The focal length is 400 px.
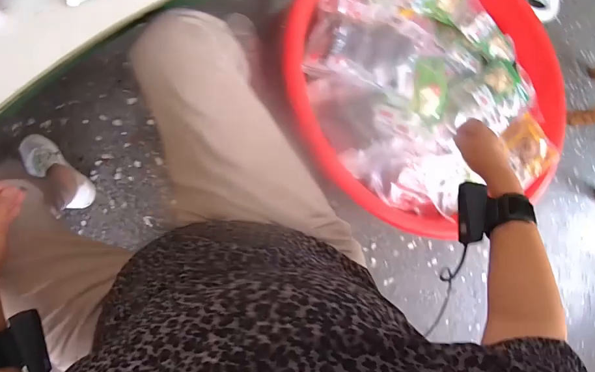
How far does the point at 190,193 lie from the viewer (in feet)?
1.42

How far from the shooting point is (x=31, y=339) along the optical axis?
0.31 m

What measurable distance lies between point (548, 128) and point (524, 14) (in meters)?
0.26

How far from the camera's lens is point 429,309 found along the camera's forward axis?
35.58 inches

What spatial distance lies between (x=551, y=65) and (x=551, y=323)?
0.69 meters

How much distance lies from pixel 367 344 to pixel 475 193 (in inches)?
11.62

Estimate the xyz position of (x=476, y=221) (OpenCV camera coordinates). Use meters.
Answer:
(0.204, 0.036, 0.419)

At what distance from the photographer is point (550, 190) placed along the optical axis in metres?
0.97

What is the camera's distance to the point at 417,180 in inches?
28.57

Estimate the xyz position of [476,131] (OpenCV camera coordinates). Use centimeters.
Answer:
(23.2, -7.6, 47.9)

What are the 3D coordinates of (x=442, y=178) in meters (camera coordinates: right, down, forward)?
(0.279, -0.019, 0.734)

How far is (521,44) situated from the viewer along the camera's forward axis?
30.72 inches

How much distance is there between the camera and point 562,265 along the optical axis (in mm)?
994

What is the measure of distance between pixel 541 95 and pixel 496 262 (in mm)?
587

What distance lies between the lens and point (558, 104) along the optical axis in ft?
2.50

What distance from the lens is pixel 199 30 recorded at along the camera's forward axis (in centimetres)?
40.2

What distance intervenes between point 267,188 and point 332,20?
458mm
